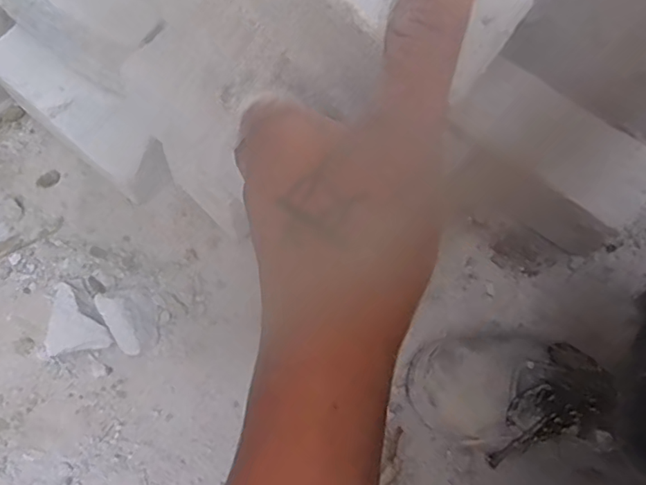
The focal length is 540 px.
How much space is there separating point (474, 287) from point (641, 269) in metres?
0.196

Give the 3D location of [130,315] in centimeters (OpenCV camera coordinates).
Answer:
(-18.9, 7.1, 51.9)

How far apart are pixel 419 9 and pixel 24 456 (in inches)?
21.02

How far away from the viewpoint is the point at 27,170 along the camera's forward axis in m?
0.599

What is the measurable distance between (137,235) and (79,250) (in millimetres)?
61

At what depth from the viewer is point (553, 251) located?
619mm

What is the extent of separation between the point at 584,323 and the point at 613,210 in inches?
5.34

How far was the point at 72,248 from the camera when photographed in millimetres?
566

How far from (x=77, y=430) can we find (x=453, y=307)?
0.396 meters

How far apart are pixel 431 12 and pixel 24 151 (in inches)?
23.36

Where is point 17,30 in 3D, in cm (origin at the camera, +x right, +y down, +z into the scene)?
(-30.9, -21.4, 52.9)

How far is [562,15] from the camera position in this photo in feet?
1.751

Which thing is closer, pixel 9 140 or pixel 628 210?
pixel 628 210

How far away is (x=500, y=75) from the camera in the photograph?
53.4 centimetres

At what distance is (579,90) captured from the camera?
22.93 inches

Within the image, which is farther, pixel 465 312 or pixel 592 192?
pixel 465 312

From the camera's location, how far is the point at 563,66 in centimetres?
56.9

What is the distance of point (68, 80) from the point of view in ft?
1.721

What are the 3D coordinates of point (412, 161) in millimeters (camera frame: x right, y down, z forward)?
(24, -22, 148)

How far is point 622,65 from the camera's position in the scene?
0.538 m
